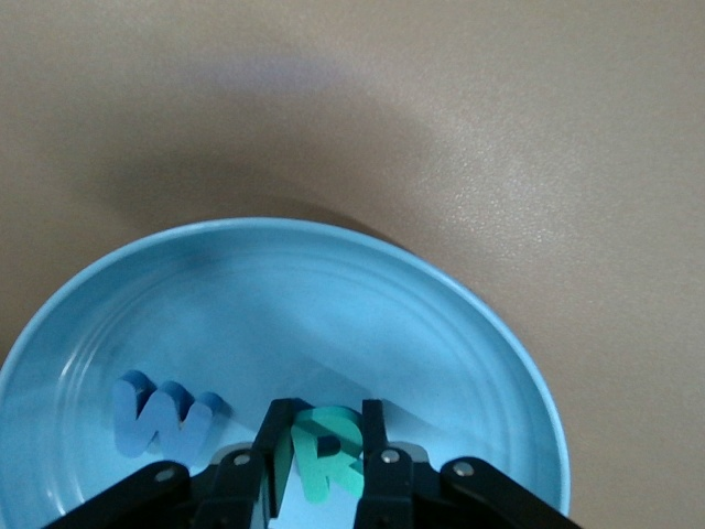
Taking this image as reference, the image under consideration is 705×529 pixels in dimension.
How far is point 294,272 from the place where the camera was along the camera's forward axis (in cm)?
14.6

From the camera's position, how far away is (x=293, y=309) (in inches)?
5.93

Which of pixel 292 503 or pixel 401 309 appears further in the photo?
pixel 292 503

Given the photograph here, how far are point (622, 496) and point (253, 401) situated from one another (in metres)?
0.151

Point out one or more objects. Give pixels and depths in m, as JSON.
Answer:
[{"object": "blue plate", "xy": [474, 331], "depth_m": 0.140}]

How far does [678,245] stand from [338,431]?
13.4 cm

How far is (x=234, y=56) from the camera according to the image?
0.135 meters

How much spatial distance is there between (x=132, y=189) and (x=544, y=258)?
14.4 cm

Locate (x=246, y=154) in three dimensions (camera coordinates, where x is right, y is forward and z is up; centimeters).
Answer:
(-3.6, 14.2, 3.7)

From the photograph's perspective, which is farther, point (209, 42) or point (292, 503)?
point (292, 503)

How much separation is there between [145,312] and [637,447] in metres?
0.191

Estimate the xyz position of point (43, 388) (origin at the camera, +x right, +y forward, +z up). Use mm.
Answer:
(-108, 146, -42)

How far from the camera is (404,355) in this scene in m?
0.154

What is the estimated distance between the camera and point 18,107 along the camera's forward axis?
0.460ft

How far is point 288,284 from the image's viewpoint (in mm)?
148

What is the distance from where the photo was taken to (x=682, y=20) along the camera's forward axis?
13.0cm

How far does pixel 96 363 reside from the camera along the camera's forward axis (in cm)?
15.3
